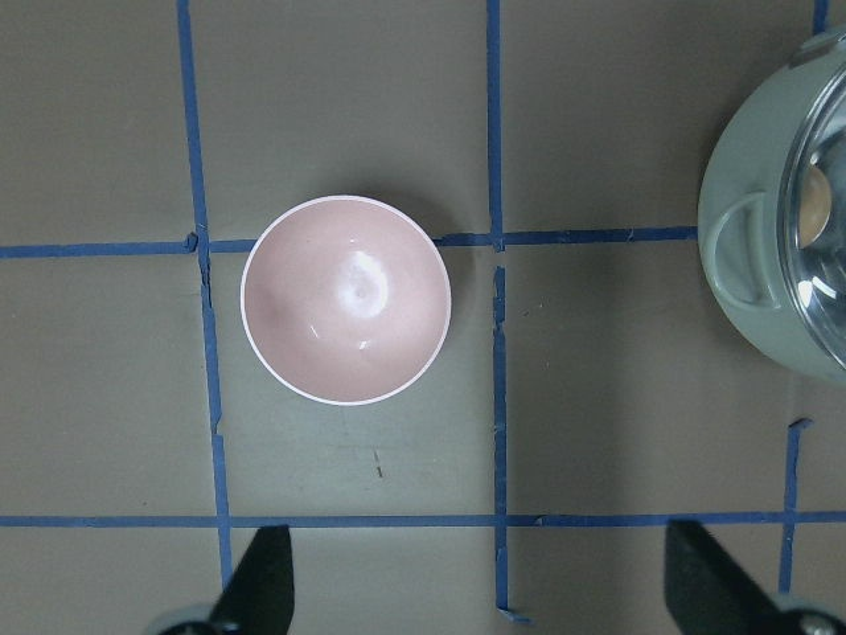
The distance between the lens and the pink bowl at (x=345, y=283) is 487 millimeters.
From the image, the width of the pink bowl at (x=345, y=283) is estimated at 146 millimeters.
